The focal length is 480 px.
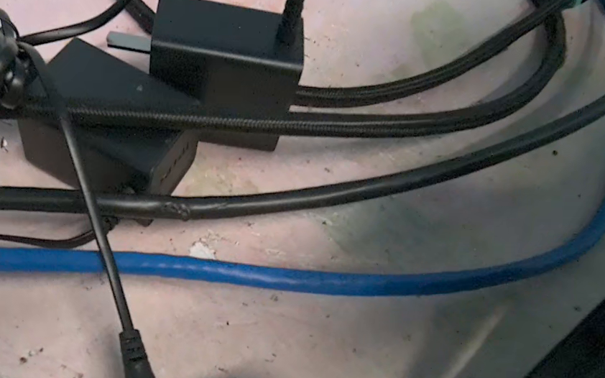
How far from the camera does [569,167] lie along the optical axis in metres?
0.236

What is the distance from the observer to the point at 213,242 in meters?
0.160

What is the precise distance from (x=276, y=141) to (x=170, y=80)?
1.74 inches

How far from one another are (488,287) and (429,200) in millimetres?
37

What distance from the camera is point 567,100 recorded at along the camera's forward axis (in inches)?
10.45

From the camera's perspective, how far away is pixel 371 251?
0.179m

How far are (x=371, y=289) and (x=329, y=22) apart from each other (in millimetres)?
135

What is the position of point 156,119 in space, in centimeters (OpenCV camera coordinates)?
(-4.4, -1.9, 14.5)

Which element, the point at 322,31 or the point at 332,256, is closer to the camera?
the point at 332,256

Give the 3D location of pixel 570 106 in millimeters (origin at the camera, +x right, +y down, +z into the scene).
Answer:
(111, -28, 263)

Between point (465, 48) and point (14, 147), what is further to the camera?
point (465, 48)

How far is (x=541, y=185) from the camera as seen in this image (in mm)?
225

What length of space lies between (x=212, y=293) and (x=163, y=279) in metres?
0.016

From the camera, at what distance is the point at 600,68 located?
287 millimetres

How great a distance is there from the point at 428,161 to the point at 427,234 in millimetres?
35

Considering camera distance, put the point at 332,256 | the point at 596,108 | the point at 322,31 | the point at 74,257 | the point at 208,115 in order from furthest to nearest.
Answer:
the point at 322,31 > the point at 596,108 > the point at 332,256 > the point at 208,115 > the point at 74,257

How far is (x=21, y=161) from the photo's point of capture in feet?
0.514

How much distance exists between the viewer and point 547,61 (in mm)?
256

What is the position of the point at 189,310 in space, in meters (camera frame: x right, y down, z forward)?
(-0.034, 0.034, 0.142)

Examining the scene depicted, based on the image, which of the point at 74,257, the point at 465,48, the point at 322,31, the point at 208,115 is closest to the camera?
the point at 74,257

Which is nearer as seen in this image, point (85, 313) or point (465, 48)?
point (85, 313)

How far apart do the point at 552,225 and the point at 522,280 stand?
3.1 cm

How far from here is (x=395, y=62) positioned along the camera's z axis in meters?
0.249
